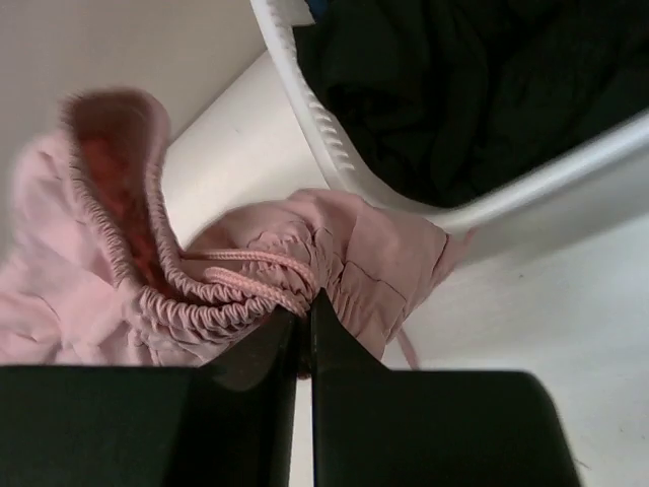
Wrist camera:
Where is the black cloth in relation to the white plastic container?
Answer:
Inside the white container
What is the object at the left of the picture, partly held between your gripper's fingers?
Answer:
It is a pink garment with a gathered elastic waistband and a drawstring.
I wonder if the surface at <609, 91> is further away from the camera than the gathered waistband at pixel <254, 294>.
Answer:
yes
Estimate the camera's range to the surface at <562, 176>.
Answer:
Roughly 22.5 centimeters from the viewpoint.
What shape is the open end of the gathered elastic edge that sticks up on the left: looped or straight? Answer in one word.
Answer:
Looped
